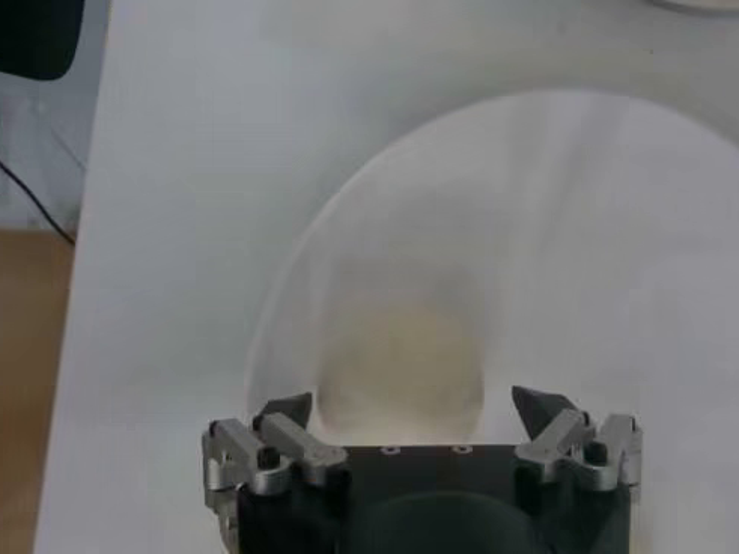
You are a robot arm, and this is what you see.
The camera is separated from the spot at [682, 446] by 255 millimeters.
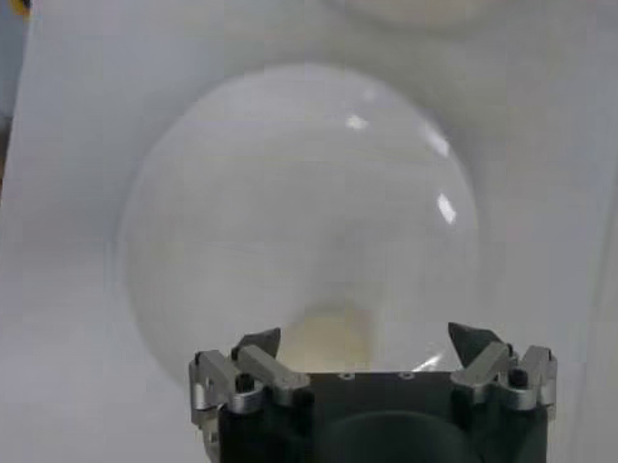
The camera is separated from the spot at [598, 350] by 442 millimeters.
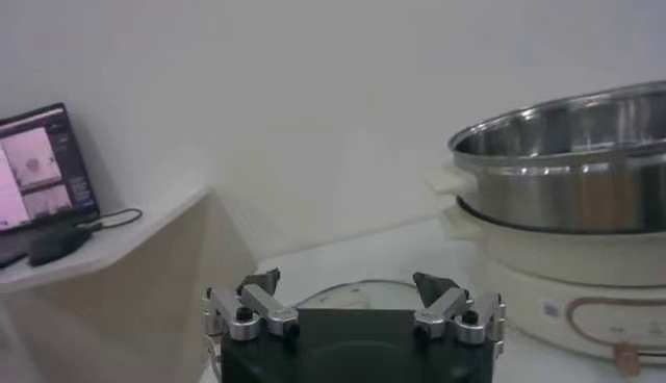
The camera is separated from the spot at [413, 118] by 699 millimeters.
